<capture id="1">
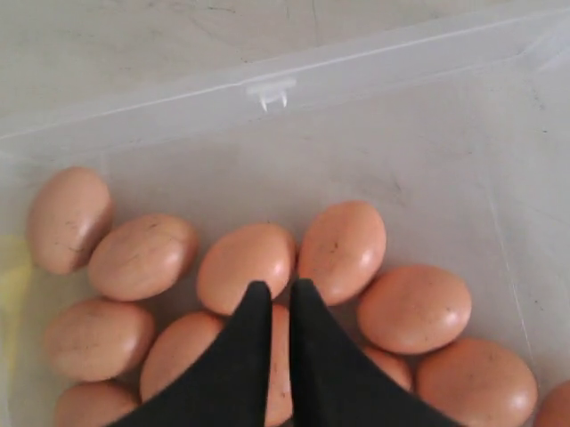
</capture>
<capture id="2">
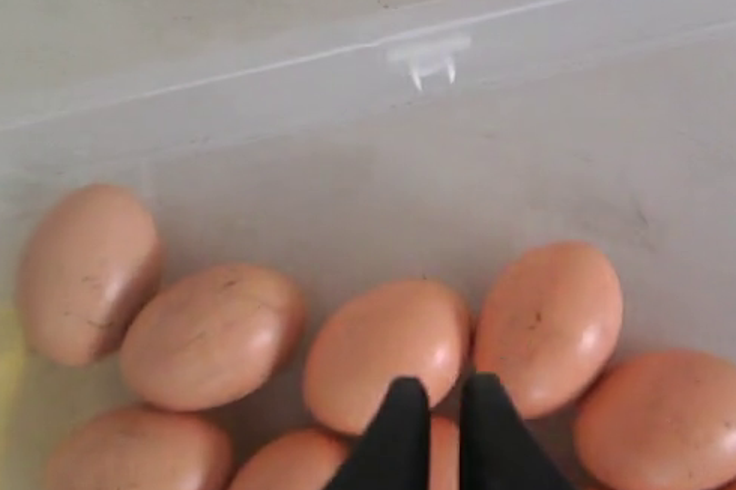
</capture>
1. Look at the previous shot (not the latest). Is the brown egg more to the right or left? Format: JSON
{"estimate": "left"}
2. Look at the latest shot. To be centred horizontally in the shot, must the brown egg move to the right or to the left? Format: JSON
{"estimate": "right"}
